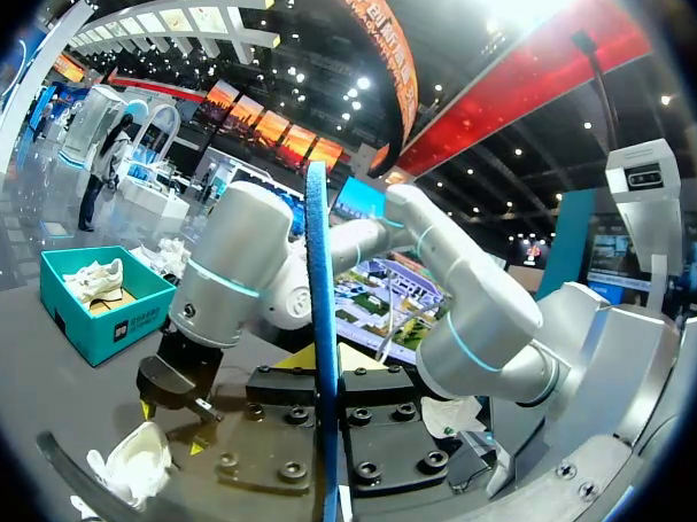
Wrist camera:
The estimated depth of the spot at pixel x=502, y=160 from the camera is 490.9cm.
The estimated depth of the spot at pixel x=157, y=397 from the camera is 16.5cm.
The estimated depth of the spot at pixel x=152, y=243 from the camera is 278.1cm.
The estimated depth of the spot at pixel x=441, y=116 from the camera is 402.7cm.
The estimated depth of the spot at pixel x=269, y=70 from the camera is 462.6cm.
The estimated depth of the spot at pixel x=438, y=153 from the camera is 513.9cm.
